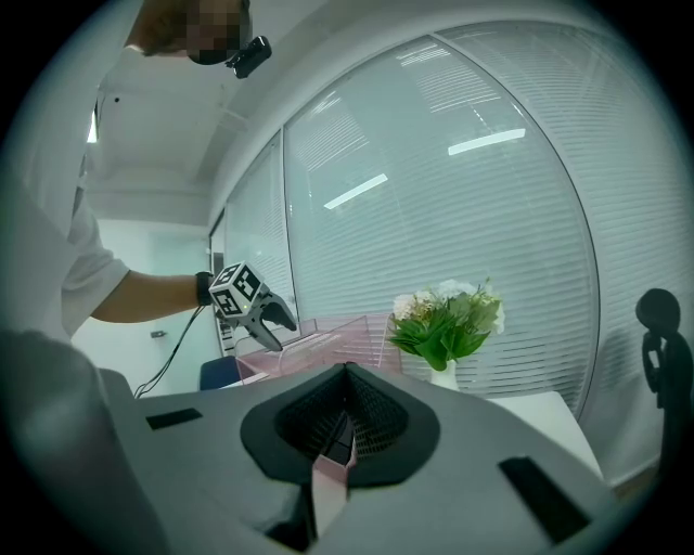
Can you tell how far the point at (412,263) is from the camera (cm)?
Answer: ~46.9 centimeters
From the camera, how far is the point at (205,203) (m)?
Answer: ~2.076 meters
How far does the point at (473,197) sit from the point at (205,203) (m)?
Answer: ~3.356 meters
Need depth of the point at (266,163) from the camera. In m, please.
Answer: ~1.040 meters
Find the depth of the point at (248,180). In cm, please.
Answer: ~122.3 centimeters
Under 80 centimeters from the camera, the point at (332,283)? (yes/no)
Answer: Yes
